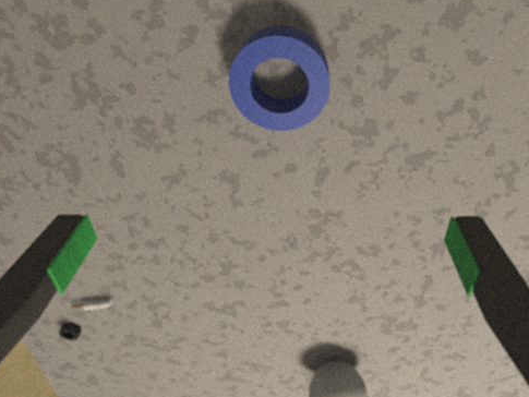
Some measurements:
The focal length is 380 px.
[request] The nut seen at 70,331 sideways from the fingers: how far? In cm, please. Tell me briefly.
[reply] About 20.7 cm left.
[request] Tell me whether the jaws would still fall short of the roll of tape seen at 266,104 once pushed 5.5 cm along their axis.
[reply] Yep
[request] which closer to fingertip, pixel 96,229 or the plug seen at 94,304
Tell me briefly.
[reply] Pixel 96,229 is the nearer one.
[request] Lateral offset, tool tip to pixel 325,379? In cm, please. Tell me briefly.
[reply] Maybe 3.2 cm right.
